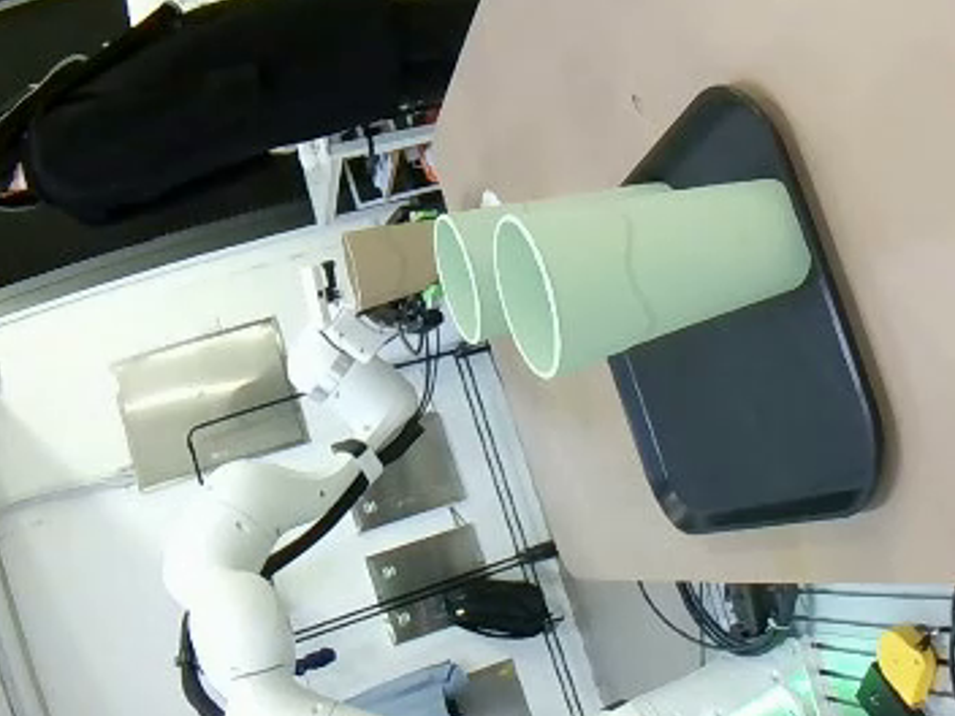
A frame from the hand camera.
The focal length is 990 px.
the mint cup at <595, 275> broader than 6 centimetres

yes

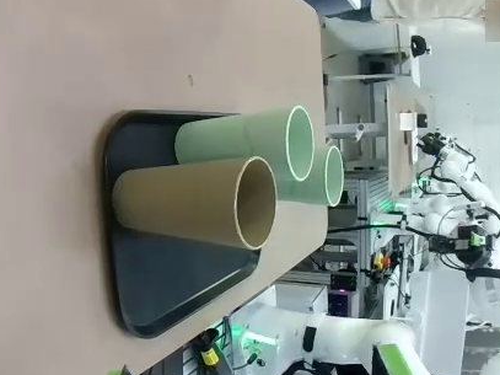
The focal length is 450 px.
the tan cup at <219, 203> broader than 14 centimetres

no

